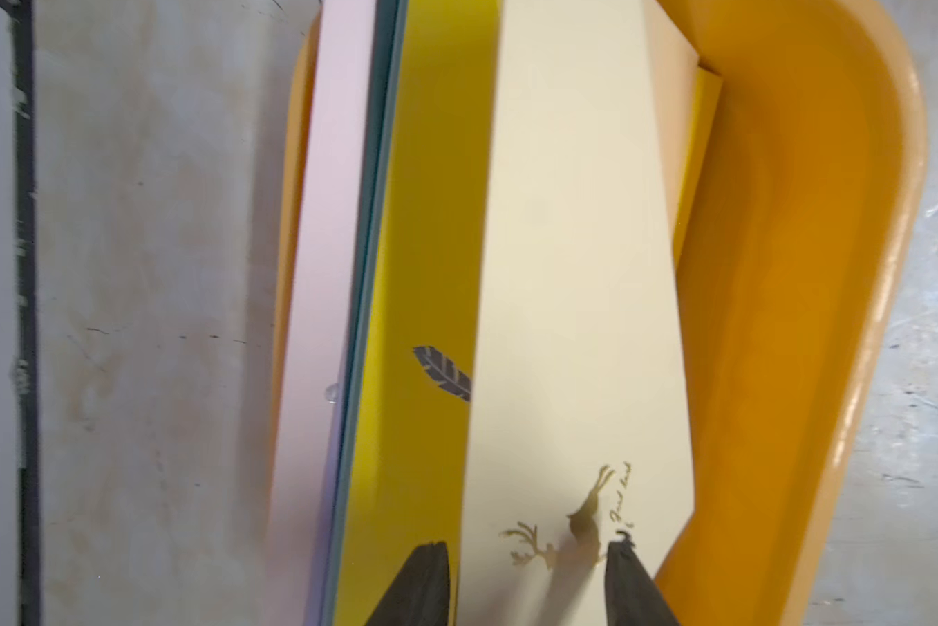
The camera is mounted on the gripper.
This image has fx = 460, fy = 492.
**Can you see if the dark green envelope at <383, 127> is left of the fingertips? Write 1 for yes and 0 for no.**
1

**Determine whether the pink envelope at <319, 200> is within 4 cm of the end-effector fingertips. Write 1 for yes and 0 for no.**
0

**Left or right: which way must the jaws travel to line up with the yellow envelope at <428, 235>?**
left

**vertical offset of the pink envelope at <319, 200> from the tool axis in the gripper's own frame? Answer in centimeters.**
up: 5.7 cm

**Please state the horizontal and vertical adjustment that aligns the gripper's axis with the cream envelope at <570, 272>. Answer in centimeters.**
right: 1.0 cm, up: 5.7 cm

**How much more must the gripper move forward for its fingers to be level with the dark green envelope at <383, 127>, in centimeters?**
6.1 cm

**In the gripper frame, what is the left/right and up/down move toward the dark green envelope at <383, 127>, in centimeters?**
left: 3.3 cm, up: 7.4 cm

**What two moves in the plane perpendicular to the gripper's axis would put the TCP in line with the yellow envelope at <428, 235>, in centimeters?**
left: 2.2 cm, up: 5.1 cm

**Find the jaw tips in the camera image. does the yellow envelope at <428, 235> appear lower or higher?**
higher

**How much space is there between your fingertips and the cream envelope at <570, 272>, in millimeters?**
59 mm

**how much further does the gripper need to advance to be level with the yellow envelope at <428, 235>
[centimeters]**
5.1 cm

